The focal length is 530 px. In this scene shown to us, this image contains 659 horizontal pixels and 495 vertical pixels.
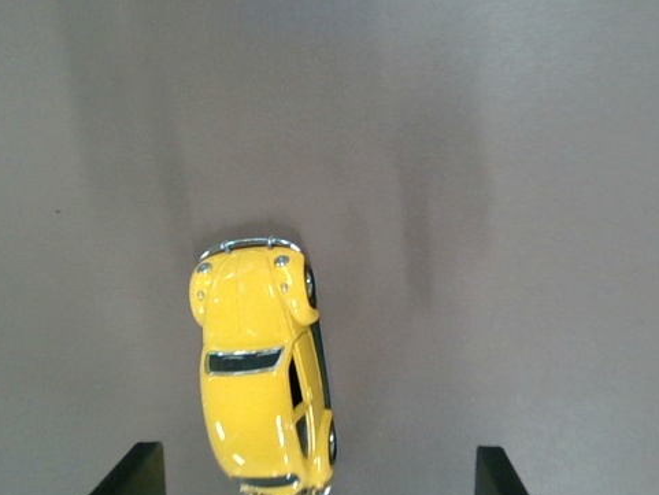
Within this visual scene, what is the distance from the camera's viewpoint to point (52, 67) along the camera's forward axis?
21.6 centimetres

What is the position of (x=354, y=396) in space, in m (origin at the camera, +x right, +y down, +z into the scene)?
(0.010, 0.062, 0.218)

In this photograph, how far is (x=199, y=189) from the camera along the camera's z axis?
0.703 feet

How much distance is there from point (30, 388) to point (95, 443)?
3.8 cm

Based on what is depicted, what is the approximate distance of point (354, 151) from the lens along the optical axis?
0.659 feet

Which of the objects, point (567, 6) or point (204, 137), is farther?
point (204, 137)

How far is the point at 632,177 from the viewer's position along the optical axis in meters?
0.185

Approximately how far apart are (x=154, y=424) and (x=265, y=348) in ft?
0.269

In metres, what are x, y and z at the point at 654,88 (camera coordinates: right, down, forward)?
(0.113, -0.055, 0.179)

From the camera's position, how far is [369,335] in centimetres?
21.2

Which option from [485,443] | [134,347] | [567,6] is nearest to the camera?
[567,6]

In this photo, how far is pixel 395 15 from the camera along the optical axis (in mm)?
190

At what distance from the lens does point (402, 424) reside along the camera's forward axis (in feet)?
0.707

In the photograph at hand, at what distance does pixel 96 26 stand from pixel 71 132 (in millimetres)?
42

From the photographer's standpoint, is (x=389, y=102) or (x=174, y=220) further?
(x=174, y=220)

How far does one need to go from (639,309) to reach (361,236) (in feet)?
0.356

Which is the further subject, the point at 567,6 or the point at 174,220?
the point at 174,220

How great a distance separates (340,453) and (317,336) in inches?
2.13

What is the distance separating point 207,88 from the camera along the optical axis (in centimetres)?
20.7

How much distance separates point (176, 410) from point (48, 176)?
0.112 meters

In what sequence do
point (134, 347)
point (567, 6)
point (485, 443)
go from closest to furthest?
point (567, 6)
point (485, 443)
point (134, 347)

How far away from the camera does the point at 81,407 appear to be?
240 mm

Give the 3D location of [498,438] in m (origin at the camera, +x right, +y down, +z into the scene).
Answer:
(0.068, 0.077, 0.209)
